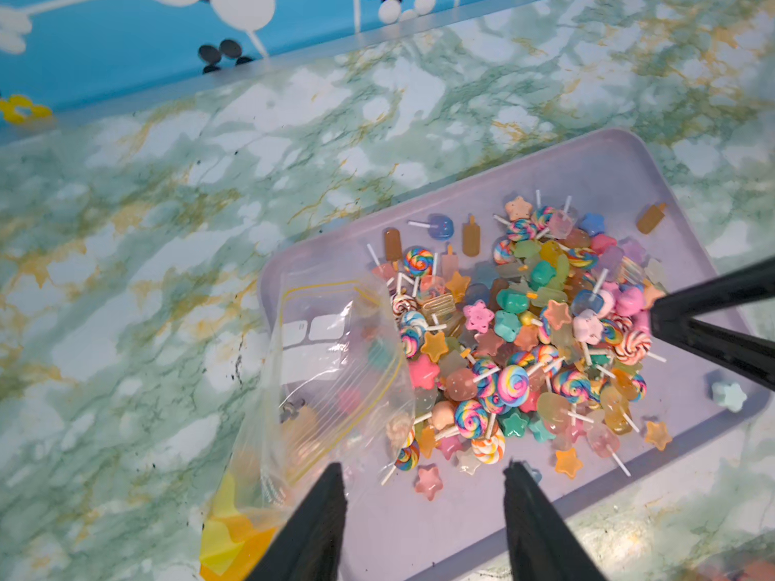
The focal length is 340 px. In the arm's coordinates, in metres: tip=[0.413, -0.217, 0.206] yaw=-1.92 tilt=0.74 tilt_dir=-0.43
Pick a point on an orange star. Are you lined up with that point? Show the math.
Orange star: at (569, 464)
Spot straight below the gripper: (404, 431)
Gap right in the picture ≈ 0.134 m
Gap up in the picture ≈ -0.032 m
Picture right, in the arm's axes = (cos(yaw), sin(yaw)) = (cos(-1.92), sin(-1.92)) = (-0.342, -0.940)
Picture up, in the arm's axes = (-sin(yaw), cos(yaw)) = (0.940, -0.342)
Move = gap right × picture right + gap up × picture up = 0.134 × (-0.342, -0.940) + (-0.032) × (0.940, -0.342) = (-0.076, -0.115) m
Target = tip + move = (0.413, -0.217) + (-0.076, -0.115) = (0.337, -0.332) m
Length of the move = √((-0.076)² + (-0.115)²) = 0.138 m
Lined up (within 0.02 m)? 0.138 ≥ 0.02, so no
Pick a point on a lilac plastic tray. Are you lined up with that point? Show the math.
Lilac plastic tray: at (416, 542)
Spot straight below the gripper: (404, 431)
Gap right in the picture ≈ 0.012 m
Gap up in the picture ≈ -0.083 m
Picture right, in the arm's axes = (cos(yaw), sin(yaw)) = (cos(-1.92), sin(-1.92)) = (-0.342, -0.940)
Picture up, in the arm's axes = (-sin(yaw), cos(yaw)) = (0.940, -0.342)
Move = gap right × picture right + gap up × picture up = 0.012 × (-0.342, -0.940) + (-0.083) × (0.940, -0.342) = (-0.082, 0.017) m
Target = tip + move = (0.413, -0.217) + (-0.082, 0.017) = (0.331, -0.200) m
Length of the move = √((-0.082)² + 0.017²) = 0.084 m
Lined up (within 0.02 m)? 0.084 ≥ 0.02, so no
